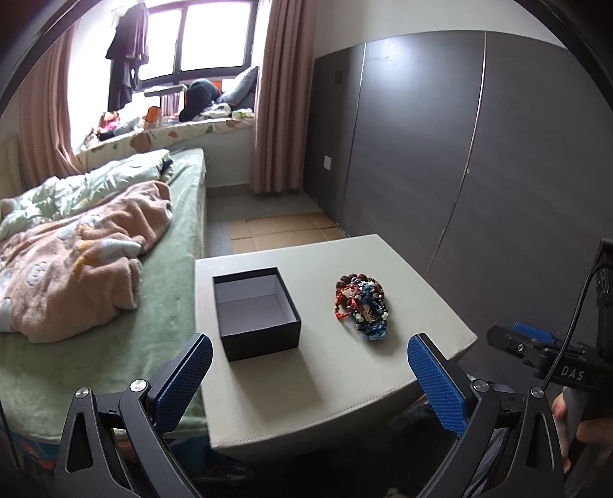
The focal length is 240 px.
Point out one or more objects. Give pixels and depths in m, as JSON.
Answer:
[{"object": "box", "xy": [256, 312], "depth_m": 0.364}, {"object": "beads", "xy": [362, 306], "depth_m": 0.367}]

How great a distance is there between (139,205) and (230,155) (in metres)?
1.357

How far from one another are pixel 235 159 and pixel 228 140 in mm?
172

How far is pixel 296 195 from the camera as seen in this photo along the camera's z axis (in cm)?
191.2

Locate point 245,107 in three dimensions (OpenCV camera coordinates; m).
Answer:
(-0.507, -1.284, 1.538)

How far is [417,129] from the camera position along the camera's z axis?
0.745 meters

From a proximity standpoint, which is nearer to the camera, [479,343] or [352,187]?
[479,343]

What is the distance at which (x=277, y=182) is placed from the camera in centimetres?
175.6

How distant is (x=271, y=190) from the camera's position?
1805mm

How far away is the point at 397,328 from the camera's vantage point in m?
0.357

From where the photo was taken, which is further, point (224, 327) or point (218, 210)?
point (218, 210)

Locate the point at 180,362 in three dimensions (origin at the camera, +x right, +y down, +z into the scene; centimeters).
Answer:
(-5.2, 3.9, 8.0)

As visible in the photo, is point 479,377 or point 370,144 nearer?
point 479,377

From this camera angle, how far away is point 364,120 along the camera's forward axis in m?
1.034

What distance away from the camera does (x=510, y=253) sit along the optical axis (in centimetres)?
50.6

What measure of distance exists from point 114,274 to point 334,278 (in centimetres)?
40.1

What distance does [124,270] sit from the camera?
315mm

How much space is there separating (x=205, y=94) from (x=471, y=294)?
2.313m
